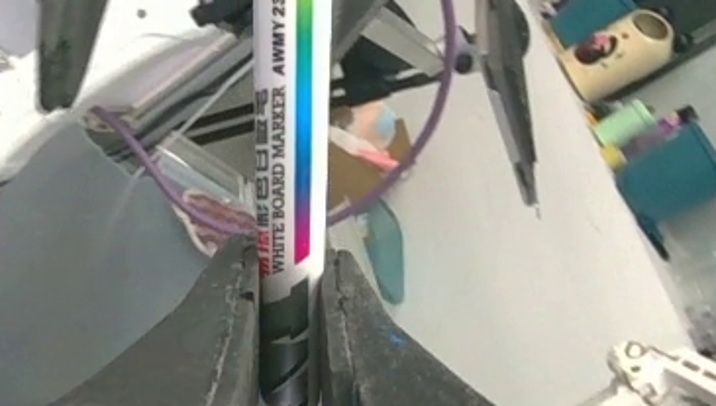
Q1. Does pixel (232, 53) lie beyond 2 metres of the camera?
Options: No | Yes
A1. No

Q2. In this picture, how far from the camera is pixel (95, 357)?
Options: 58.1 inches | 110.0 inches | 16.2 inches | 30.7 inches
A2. 30.7 inches

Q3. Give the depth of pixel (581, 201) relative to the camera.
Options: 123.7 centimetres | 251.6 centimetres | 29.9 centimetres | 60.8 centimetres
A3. 251.6 centimetres

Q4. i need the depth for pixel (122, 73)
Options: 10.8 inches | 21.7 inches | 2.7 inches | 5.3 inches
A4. 21.7 inches

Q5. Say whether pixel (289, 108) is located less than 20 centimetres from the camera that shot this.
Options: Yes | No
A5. Yes

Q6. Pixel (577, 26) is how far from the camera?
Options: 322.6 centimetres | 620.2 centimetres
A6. 322.6 centimetres

